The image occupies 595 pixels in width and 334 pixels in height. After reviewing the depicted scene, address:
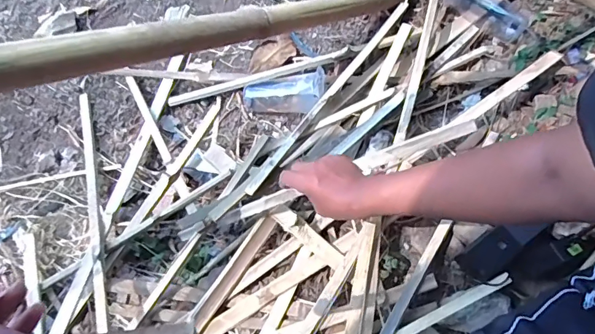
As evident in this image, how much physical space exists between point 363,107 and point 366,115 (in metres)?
0.016

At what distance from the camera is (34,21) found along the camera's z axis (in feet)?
3.159

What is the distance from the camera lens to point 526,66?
2.663ft

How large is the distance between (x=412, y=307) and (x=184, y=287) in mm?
390

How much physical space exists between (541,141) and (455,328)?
1.412 ft

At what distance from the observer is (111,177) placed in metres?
0.846

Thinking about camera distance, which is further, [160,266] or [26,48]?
[160,266]

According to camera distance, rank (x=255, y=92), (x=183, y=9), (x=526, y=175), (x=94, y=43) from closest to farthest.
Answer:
1. (x=526, y=175)
2. (x=94, y=43)
3. (x=255, y=92)
4. (x=183, y=9)

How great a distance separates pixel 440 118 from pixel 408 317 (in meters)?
0.379

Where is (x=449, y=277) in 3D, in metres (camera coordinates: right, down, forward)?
(0.265, 0.192, 0.764)

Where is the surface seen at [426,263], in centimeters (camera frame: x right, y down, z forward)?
(21.5, 16.1, 73.1)

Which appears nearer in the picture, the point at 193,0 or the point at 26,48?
the point at 26,48

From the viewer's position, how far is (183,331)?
1.605 feet

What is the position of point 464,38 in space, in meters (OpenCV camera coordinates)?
(0.328, -0.251, 0.865)

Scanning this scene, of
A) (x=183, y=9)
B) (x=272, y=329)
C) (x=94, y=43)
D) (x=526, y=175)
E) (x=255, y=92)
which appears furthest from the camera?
(x=183, y=9)

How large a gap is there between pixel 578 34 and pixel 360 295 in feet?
2.228

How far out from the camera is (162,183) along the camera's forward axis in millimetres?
783

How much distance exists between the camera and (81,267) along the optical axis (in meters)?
0.741

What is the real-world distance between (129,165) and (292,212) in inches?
13.02

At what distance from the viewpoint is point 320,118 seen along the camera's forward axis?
79.2 cm

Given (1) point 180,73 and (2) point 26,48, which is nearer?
(2) point 26,48

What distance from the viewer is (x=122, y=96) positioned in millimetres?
903

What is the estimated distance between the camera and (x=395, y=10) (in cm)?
89.1
